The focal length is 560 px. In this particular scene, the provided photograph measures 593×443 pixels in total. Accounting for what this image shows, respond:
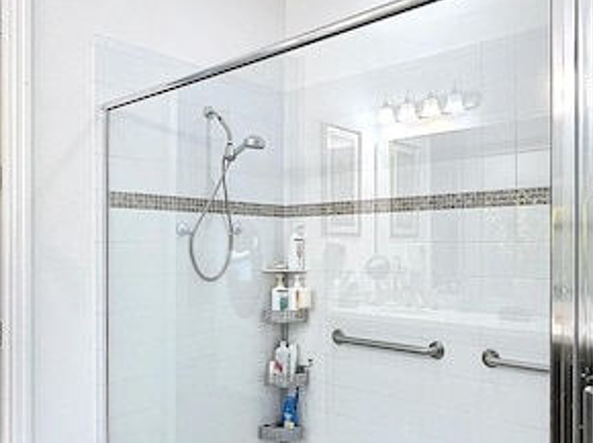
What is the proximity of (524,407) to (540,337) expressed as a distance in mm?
279

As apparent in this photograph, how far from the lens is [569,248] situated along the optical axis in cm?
111

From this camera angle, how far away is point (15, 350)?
200 centimetres

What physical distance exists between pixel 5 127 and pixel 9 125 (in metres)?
0.02

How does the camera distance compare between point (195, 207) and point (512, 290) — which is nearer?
point (512, 290)

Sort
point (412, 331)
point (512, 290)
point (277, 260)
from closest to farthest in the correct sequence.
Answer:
1. point (512, 290)
2. point (412, 331)
3. point (277, 260)

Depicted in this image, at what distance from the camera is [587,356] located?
42.9 inches

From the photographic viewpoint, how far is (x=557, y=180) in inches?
45.1

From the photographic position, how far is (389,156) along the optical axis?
2240mm

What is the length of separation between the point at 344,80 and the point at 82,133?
105 centimetres

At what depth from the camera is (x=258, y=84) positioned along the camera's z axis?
2.45 meters

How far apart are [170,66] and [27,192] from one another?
2.72ft

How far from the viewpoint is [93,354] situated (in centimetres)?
220

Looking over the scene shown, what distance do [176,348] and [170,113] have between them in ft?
3.18

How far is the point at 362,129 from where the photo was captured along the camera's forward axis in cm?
233

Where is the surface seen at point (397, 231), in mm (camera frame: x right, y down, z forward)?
(416, 46, 2195)

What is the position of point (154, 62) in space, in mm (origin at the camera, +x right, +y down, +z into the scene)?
(-572, -655, 2447)

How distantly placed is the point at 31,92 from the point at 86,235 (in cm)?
53

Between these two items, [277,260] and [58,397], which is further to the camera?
[277,260]

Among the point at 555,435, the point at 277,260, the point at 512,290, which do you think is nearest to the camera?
the point at 555,435

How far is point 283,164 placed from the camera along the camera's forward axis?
2.61 m

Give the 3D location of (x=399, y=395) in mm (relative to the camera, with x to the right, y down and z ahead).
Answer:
(427, 707, 2180)

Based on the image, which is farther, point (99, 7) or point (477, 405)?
point (99, 7)
